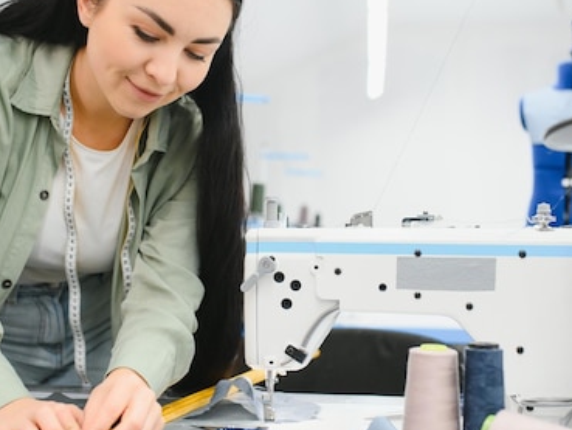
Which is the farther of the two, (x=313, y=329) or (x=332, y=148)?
(x=332, y=148)

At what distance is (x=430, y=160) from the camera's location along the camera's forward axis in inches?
254

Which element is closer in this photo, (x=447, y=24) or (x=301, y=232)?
(x=301, y=232)

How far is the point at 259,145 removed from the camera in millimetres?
6667

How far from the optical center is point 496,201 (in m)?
6.55

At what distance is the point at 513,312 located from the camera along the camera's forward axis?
1100 millimetres

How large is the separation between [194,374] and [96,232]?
335 mm

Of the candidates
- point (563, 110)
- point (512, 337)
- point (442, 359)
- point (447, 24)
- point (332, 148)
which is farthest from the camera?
point (332, 148)

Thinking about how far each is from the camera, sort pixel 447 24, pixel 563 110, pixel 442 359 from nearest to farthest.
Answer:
pixel 442 359, pixel 563 110, pixel 447 24

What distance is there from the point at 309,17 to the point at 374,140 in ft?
4.62

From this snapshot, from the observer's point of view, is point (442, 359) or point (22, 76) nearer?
point (442, 359)

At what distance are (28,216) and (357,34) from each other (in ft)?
18.9

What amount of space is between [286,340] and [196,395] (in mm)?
182

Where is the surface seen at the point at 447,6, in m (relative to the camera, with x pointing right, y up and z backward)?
(1.17, 1.51, -5.40)

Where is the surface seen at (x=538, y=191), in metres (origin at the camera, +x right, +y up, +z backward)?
(0.85, 0.08, -2.54)

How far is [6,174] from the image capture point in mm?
1146

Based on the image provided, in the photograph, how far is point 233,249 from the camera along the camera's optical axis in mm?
1287

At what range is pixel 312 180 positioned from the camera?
24.1 ft

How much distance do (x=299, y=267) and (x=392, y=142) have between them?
224 inches

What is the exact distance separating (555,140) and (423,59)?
5.35m

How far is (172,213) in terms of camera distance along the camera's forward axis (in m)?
1.28

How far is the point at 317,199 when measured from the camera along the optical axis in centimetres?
729

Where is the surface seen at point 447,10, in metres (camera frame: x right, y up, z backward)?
(1.17, 1.50, -5.44)
